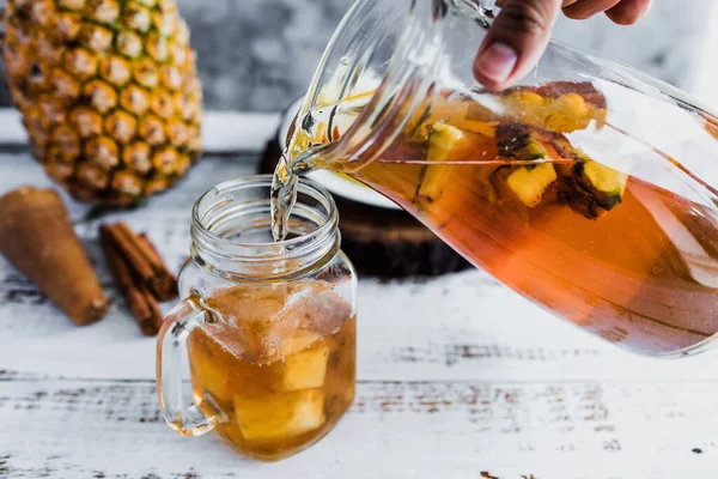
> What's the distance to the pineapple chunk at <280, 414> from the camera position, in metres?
Around 0.529 m.
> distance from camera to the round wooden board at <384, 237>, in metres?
Around 0.662 m.
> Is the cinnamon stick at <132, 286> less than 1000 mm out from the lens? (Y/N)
Y.
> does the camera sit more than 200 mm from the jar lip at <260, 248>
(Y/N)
Y.
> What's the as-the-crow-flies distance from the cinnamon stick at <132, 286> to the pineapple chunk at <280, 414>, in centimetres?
Around 16.8 cm.
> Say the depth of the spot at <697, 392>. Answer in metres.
Around 0.605 m.
